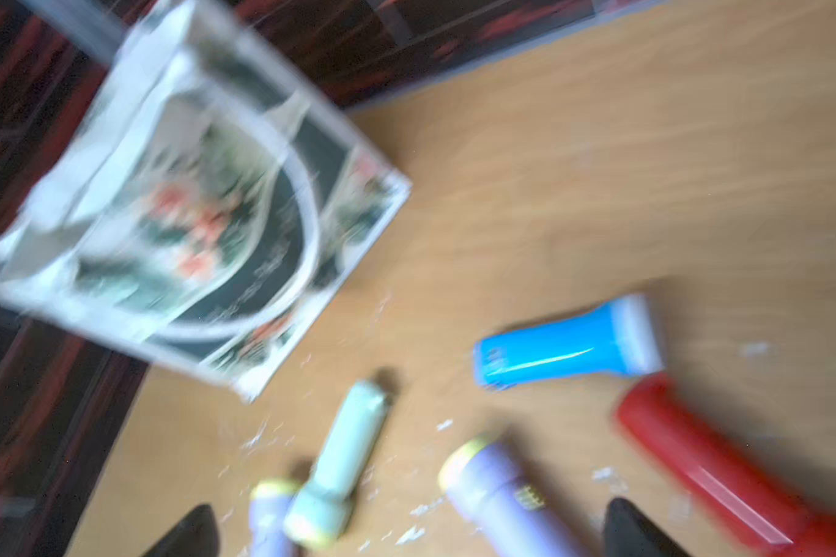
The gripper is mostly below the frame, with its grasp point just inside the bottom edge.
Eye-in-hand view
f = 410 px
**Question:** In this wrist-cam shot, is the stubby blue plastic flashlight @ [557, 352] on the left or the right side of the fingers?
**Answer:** right

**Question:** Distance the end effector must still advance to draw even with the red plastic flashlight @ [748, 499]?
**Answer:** 2.8 inches

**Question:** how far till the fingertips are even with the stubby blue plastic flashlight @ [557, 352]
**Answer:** 6.5 inches

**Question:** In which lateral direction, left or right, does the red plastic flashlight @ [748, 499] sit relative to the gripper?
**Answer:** right

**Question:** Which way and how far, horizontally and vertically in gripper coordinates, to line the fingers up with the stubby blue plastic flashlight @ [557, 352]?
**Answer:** 3.9 inches right; 2.6 inches down

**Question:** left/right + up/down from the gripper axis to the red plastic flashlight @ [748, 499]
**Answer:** 6.3 inches right; 3.1 inches down

